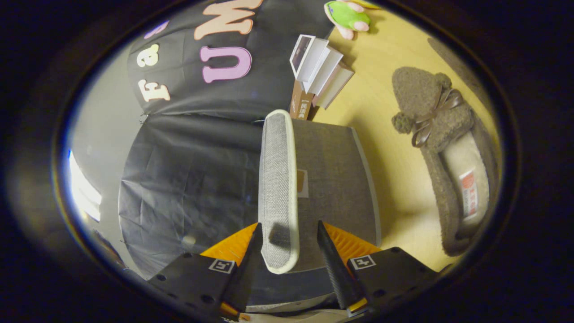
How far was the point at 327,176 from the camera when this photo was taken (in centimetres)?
19.9

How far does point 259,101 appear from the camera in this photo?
2.914 feet

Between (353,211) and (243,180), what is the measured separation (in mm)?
730

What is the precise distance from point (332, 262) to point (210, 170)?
877 mm

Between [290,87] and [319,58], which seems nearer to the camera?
[319,58]

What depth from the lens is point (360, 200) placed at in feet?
0.67

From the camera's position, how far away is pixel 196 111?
89.8 centimetres

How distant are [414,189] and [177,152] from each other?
3.743ft

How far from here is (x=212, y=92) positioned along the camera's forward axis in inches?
30.35

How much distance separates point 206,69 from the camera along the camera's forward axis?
0.58m

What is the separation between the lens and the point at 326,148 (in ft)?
0.73

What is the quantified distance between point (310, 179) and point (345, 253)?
11.9 cm

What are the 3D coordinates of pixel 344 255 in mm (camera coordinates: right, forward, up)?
(37, 78, -69)

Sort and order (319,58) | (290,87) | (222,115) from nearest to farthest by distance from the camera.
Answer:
(319,58) → (290,87) → (222,115)

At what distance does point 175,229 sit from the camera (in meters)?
0.57

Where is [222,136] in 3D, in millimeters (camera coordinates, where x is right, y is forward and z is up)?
(-471, 918, 242)

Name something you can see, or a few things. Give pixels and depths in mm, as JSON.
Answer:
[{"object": "table", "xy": [394, 103], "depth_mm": 180}, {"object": "storage box", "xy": [332, 180], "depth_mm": 200}, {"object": "tabletop", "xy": [381, 116], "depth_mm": 216}]
